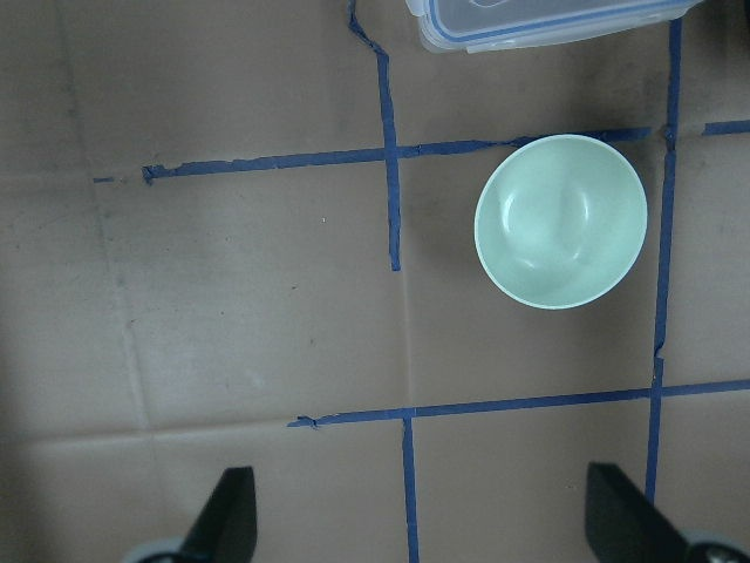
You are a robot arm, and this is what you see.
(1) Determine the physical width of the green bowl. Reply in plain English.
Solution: In reality, the green bowl is 0.131 m wide.
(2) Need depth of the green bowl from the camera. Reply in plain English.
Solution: The green bowl sits 0.462 m from the camera.
